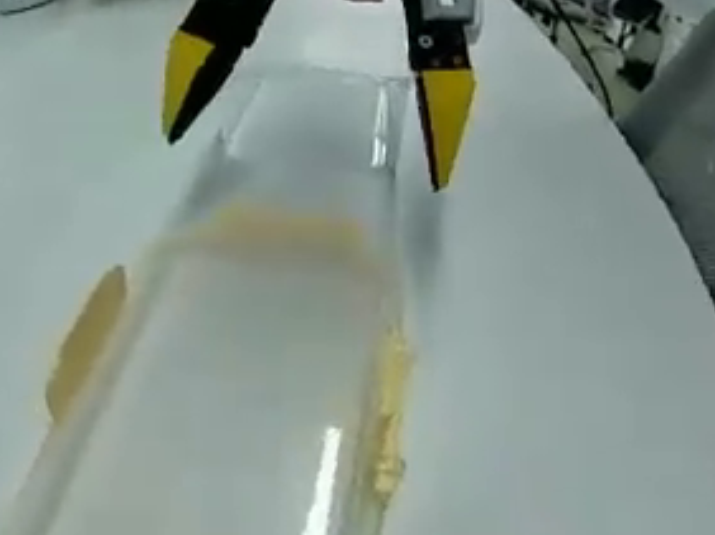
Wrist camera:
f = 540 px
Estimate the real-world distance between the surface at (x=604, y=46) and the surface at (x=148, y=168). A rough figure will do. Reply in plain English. ~502 cm
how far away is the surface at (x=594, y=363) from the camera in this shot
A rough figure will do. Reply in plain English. 22 cm or so.
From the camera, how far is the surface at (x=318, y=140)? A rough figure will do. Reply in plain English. 33 cm or so.
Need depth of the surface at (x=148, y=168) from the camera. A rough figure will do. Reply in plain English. Its depth is about 29 cm.
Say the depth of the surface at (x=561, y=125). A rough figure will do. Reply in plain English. Close to 43 cm.
